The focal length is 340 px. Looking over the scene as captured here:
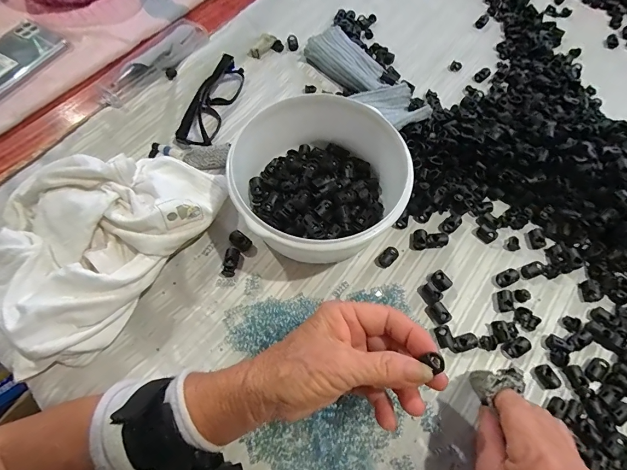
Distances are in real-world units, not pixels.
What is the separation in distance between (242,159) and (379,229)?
14.8 centimetres

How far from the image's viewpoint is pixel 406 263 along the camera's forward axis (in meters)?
0.346

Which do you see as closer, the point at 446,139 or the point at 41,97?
the point at 446,139

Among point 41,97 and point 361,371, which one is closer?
point 361,371

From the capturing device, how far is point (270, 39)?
1.553 ft

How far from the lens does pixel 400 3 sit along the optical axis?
0.525m

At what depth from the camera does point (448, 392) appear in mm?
298

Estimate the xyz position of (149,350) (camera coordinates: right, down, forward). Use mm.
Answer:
(-146, 103, 305)

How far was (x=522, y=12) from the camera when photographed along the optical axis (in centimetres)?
50.1

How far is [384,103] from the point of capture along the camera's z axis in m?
0.394

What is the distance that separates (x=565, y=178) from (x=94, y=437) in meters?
0.459

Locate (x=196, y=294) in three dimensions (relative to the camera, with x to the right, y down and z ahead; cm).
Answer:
(-11.2, 5.7, 32.8)

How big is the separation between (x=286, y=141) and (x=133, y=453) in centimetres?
29.9

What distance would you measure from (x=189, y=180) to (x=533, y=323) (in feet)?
1.184

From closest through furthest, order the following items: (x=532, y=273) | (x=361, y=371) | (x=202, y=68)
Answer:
1. (x=361, y=371)
2. (x=532, y=273)
3. (x=202, y=68)

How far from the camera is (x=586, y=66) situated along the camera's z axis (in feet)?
1.527

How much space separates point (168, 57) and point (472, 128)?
38.2 cm

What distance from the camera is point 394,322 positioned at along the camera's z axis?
0.781 ft

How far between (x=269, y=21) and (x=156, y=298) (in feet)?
1.335

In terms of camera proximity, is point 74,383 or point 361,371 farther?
point 74,383

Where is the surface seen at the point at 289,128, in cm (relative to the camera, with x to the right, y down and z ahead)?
(-2.5, -11.1, 35.8)

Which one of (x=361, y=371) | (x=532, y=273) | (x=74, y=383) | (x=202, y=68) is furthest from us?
(x=202, y=68)

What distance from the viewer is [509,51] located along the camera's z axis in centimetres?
47.3
